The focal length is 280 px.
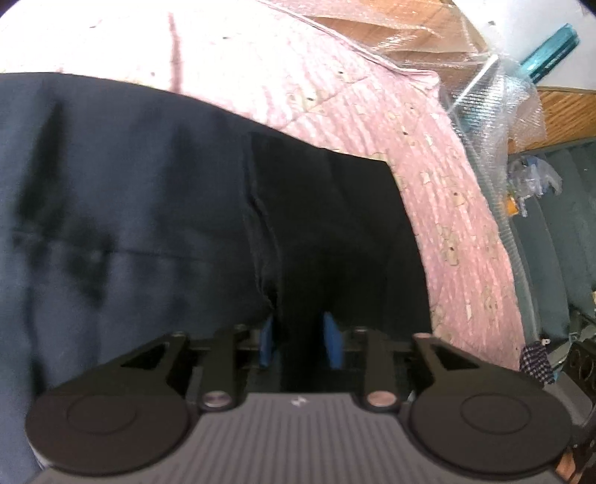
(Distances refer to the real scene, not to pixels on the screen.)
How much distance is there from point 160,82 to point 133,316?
19.2 centimetres

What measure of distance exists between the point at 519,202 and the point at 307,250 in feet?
4.562

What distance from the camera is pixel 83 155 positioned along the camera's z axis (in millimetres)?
125

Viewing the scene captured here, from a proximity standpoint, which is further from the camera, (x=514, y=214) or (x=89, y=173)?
(x=514, y=214)

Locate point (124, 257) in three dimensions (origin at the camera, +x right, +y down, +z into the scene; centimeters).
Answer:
(-9.9, 0.6, 12.9)

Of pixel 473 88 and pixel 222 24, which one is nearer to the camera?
pixel 222 24

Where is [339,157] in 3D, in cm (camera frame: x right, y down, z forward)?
(3.2, -8.5, 24.9)

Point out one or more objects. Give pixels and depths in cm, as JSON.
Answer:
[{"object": "dark navy garment", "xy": [130, 208], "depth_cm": 13.7}, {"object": "pink teddy-bear quilt", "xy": [428, 178], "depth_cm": 35.3}, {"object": "wooden board", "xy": [409, 33], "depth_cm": 38.3}]

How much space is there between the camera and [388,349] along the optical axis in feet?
0.268

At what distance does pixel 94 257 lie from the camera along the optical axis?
0.391ft

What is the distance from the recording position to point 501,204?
0.575 metres

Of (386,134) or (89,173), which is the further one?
(386,134)

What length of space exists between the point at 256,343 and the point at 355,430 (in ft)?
0.167

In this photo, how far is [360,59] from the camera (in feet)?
1.308

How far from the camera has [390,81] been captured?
42.8 centimetres

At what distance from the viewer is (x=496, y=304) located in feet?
1.166

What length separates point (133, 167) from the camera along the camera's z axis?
0.143 metres

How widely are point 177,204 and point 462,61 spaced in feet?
2.189
